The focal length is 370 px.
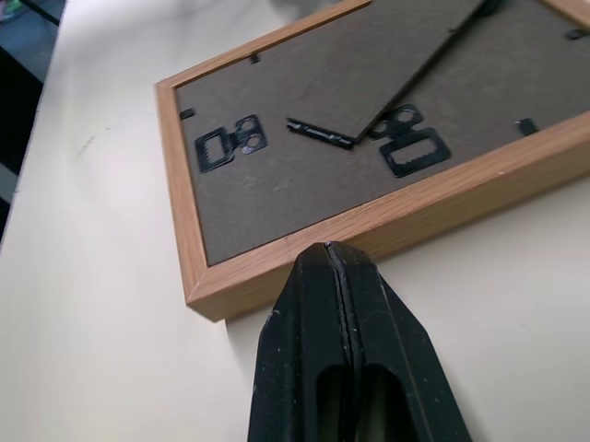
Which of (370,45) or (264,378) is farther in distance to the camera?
(370,45)

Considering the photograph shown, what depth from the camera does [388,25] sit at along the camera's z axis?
6.00 inches

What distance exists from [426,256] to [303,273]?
0.058 meters

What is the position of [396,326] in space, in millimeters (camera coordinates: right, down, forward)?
(19, 19, 65)

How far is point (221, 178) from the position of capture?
12.9 centimetres

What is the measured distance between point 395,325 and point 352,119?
82 mm

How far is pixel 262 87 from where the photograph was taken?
0.151 meters

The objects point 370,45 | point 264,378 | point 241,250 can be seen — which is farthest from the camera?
point 370,45

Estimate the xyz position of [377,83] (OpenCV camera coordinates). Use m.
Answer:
(0.032, -0.051, 0.134)

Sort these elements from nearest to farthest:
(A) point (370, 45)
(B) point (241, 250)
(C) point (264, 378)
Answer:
(C) point (264, 378), (B) point (241, 250), (A) point (370, 45)

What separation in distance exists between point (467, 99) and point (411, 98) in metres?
0.019

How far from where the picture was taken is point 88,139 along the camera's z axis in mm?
207

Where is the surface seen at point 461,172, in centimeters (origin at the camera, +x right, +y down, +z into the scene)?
(5.1, -1.4, 10.8)

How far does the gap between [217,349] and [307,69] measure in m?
0.114

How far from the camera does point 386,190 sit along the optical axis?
110 millimetres

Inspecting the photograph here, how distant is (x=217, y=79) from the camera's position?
0.163m

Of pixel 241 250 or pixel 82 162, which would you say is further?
pixel 82 162

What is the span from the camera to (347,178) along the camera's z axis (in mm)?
116

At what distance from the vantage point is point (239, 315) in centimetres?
12.3

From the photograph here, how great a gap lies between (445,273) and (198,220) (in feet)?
0.263

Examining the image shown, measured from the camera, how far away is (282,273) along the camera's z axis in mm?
102

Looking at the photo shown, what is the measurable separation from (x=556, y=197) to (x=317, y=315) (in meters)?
0.098

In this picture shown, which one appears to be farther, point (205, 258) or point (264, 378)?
point (205, 258)
